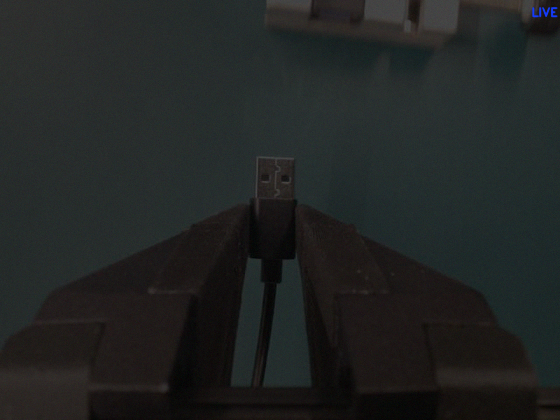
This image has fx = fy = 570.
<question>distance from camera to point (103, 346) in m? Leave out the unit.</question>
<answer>0.070</answer>
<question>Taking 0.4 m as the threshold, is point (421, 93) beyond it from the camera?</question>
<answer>nope</answer>
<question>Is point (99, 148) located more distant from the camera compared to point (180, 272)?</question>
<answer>yep</answer>
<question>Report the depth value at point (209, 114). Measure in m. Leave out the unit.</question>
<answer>0.186</answer>
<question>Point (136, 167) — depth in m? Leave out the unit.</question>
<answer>0.185</answer>
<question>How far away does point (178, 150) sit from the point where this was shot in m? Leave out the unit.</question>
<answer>0.185</answer>
